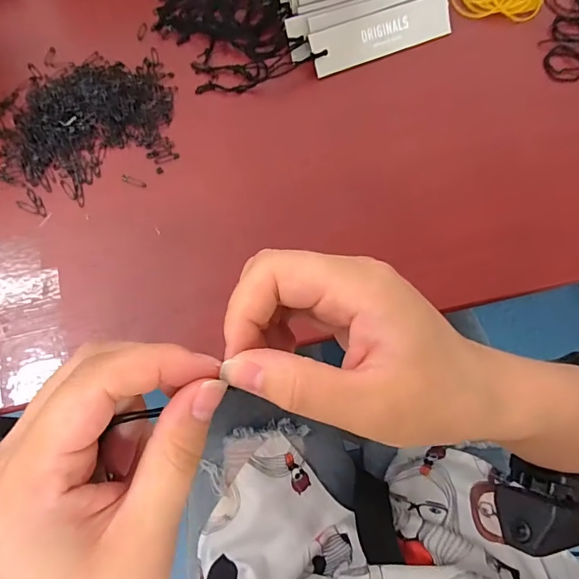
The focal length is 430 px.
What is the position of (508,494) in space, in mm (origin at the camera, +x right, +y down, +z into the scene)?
(119, 112, 237)

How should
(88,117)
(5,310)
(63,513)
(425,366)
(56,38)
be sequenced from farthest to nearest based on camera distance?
(56,38) > (88,117) > (5,310) > (425,366) > (63,513)

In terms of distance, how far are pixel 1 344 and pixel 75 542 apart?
0.191 meters

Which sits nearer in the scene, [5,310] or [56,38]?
[5,310]

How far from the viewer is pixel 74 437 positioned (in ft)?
0.424

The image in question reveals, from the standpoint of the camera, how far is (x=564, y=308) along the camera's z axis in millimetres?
1161

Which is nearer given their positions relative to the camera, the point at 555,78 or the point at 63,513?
the point at 63,513

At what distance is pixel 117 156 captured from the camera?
31.9cm

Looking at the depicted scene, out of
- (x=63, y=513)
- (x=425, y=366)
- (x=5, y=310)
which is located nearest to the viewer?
(x=63, y=513)

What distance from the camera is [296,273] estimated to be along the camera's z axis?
0.154 m

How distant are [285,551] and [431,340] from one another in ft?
1.026

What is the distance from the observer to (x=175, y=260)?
29.4cm

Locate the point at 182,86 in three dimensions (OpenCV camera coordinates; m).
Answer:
(-0.086, -0.162, 0.342)

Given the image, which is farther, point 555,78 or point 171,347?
point 555,78

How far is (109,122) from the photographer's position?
0.326 metres

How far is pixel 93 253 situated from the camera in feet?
0.957

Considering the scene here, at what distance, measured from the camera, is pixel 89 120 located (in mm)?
325

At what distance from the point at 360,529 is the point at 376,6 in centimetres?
43.0

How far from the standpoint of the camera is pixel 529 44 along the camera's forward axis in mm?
379

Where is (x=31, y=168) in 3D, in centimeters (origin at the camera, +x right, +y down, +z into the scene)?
(-19.1, -8.9, 31.2)

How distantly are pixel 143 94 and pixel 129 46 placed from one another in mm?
56

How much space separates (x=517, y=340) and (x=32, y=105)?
3.910ft

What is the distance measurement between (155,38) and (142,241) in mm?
189
